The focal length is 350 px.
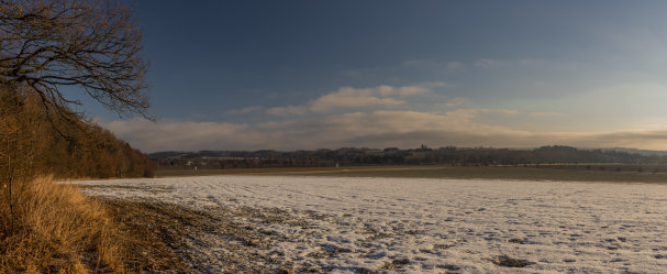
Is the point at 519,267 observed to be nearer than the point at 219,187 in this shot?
Yes

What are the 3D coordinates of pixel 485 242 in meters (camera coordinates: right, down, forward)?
(4.17, 2.90, 9.66)

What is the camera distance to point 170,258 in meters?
7.78

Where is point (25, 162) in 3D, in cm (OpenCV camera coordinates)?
(-825, 68, 944)

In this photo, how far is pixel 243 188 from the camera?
27.3 meters

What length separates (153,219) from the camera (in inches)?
451

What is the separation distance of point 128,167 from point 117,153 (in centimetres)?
974

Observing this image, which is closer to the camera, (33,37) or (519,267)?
(519,267)

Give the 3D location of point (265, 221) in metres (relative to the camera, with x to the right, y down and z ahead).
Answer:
(-2.45, 3.04, 12.65)

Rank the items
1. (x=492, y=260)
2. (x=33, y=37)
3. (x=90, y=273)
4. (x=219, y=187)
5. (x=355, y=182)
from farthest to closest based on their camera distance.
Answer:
1. (x=355, y=182)
2. (x=219, y=187)
3. (x=33, y=37)
4. (x=492, y=260)
5. (x=90, y=273)

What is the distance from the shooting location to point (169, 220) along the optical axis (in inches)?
461

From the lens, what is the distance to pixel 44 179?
38.3 feet

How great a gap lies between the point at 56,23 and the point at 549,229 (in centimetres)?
1563

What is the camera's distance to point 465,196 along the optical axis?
859 inches

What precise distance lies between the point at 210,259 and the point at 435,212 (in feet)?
33.0

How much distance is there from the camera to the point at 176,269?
7103 millimetres

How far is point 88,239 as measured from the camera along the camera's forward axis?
791 cm

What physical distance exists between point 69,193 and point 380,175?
179ft

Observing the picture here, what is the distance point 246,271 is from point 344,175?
5658 centimetres

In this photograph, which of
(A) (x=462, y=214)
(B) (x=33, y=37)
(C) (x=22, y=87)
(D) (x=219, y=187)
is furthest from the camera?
(D) (x=219, y=187)

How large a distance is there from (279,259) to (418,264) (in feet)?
10.2

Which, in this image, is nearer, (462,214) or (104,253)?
(104,253)

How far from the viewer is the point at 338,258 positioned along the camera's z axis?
8.23 metres
